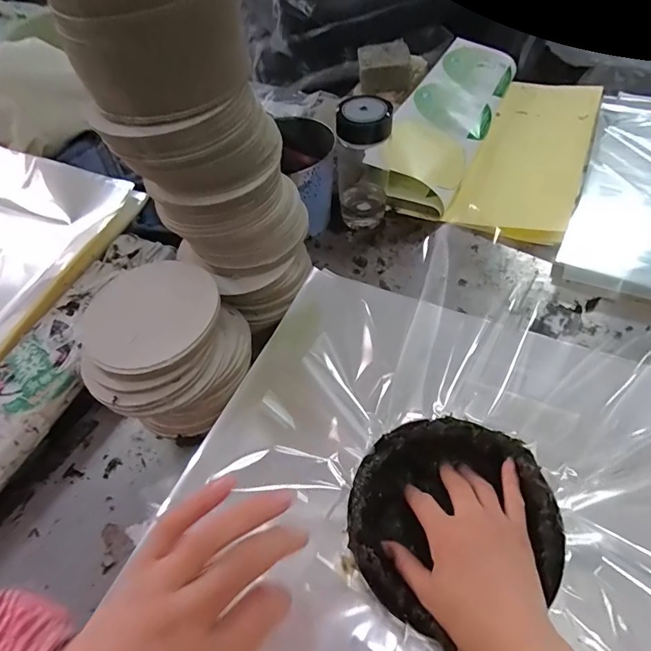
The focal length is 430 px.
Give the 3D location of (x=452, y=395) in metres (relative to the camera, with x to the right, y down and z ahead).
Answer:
(0.120, 0.066, 0.405)

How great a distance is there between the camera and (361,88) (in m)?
0.873

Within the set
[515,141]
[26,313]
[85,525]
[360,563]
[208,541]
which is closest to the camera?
[208,541]

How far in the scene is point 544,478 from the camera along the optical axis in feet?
1.178

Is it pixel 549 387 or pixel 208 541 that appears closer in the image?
pixel 208 541

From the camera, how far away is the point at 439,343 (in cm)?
40.7

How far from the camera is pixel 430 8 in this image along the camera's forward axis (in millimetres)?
1642

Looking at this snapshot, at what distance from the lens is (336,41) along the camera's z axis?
62.13 inches

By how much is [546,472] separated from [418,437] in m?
0.108

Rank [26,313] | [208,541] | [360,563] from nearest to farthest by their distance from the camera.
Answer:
[208,541]
[360,563]
[26,313]

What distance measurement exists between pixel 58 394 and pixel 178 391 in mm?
172

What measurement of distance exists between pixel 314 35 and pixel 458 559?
1.696 m

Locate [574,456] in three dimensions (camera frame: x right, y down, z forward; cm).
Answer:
(21.4, 11.3, 37.0)

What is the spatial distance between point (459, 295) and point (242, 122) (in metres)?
0.370

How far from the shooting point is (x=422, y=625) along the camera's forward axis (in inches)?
12.24

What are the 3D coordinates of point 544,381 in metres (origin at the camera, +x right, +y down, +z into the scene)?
(0.196, 0.050, 0.384)

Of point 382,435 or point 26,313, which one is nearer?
point 382,435

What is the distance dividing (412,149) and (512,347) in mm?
486

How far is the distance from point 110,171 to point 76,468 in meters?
0.499

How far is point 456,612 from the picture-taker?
29.2 cm

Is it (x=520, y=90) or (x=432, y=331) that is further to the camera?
(x=520, y=90)

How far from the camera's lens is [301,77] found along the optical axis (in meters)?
1.636

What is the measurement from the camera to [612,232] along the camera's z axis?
2.016 feet
